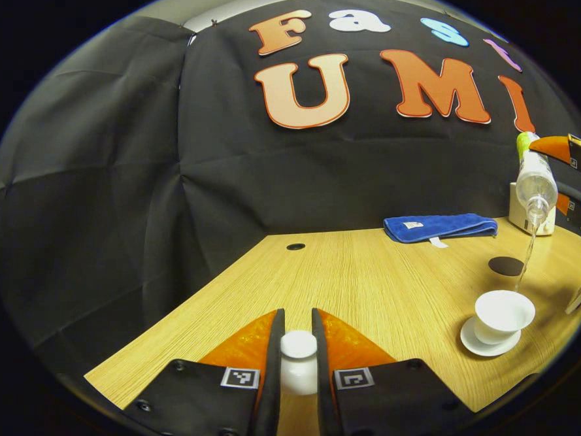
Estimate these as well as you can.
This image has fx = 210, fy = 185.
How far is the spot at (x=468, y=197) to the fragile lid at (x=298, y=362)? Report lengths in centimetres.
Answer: It comes to 79.2 centimetres.
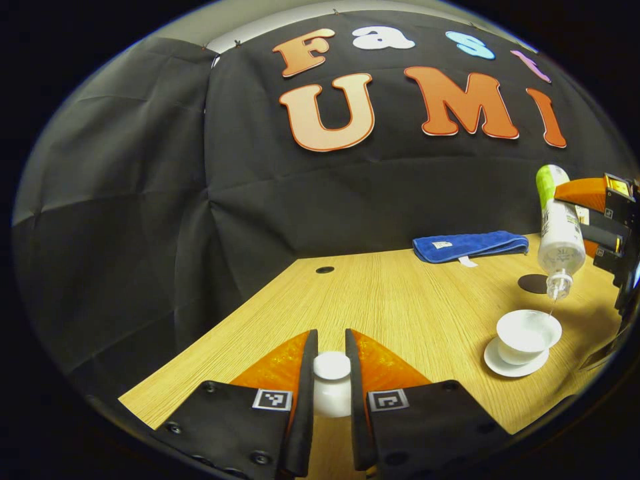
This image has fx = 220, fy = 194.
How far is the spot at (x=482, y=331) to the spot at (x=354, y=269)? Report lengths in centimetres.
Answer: It comes to 42.5 centimetres.
